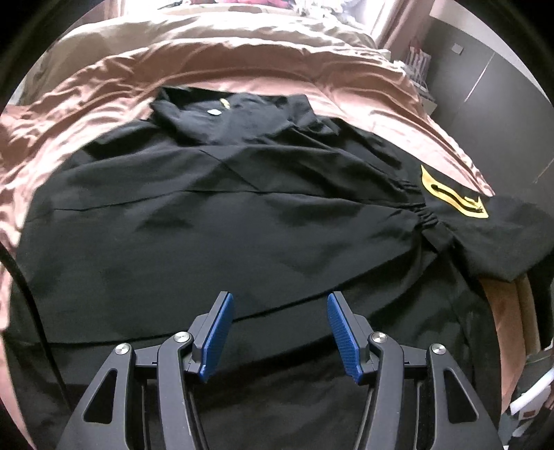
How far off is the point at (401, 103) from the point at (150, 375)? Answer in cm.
Roughly 67.6 centimetres
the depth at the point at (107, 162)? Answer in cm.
Roughly 16.3 centimetres
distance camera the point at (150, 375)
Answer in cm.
Roughly 6.2 centimetres
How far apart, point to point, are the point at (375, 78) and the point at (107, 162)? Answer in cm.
Roughly 61.6 centimetres
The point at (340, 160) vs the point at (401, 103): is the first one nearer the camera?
Yes
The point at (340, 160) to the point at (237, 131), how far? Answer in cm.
Roughly 12.3 centimetres
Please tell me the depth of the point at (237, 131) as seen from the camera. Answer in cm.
Roughly 22.3 centimetres
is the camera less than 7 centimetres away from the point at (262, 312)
No
